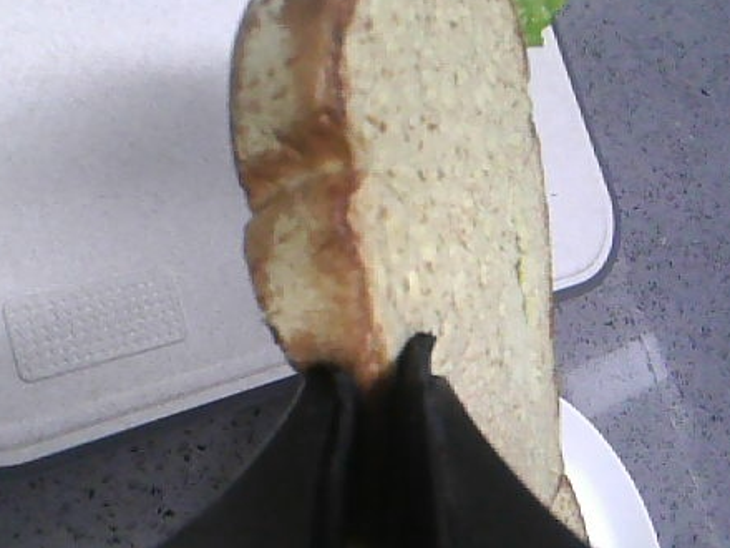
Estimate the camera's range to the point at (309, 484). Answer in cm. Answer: The camera is 8.7 cm from the point at (309, 484).
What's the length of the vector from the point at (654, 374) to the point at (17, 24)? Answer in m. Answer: 0.306 m
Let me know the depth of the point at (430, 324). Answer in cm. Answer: Roughly 13.1 cm.
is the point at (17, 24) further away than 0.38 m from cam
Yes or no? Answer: No.
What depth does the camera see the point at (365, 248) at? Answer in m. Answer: Maybe 0.113 m.
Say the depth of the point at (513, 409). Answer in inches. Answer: The point at (513, 409) sits about 6.5 in away.
